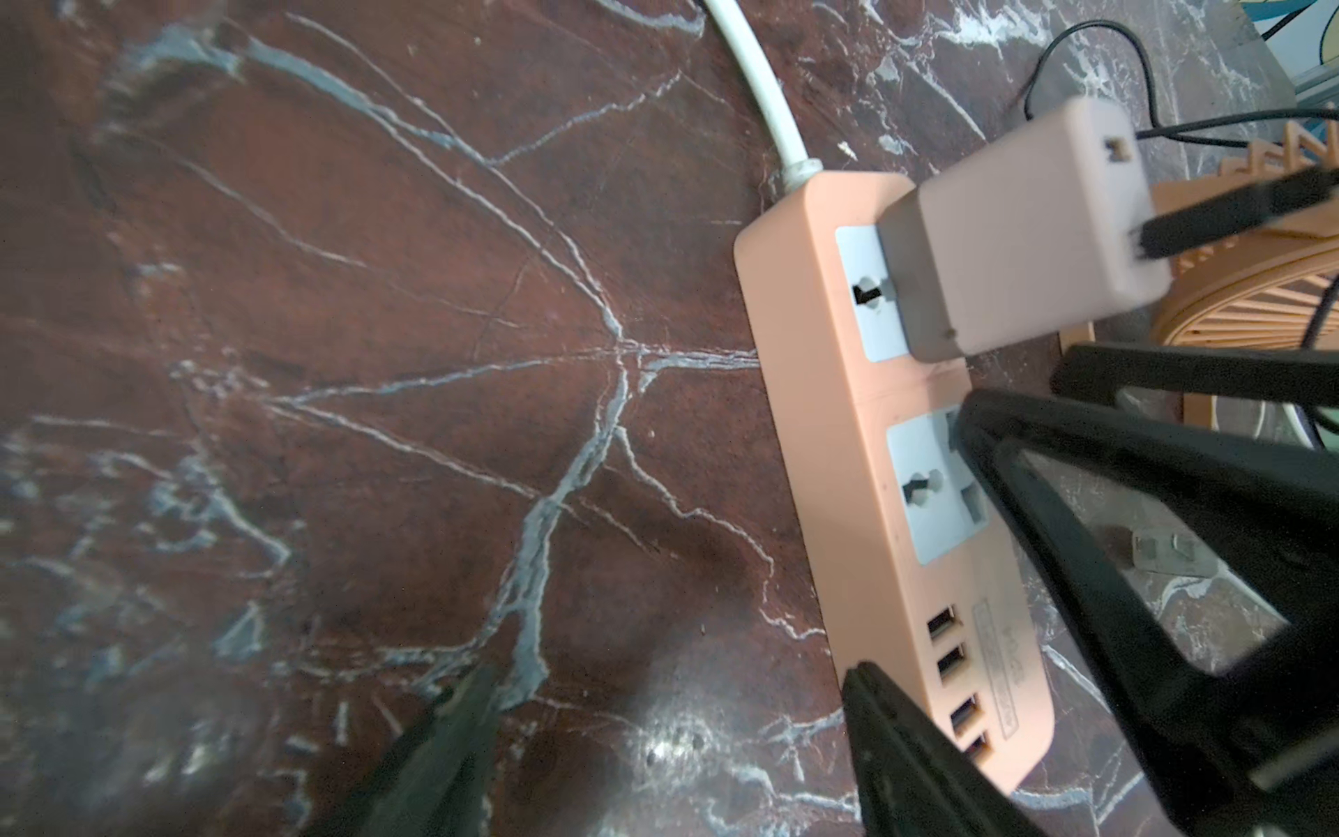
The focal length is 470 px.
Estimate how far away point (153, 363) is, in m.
0.083
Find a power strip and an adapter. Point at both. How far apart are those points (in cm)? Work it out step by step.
Power strip: pixel (909, 545), depth ≈ 11.6 cm
Adapter: pixel (1011, 248), depth ≈ 10.0 cm
Gap in the image plane ≈ 6.5 cm
Depth gap = 11.6 − 10.0 = 1.6 cm
Distance = √(gap in the image plane² + depth gap²) = √(6.5² + 1.6²) = 6.7 cm
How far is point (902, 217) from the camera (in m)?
0.118
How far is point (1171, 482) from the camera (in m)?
0.079
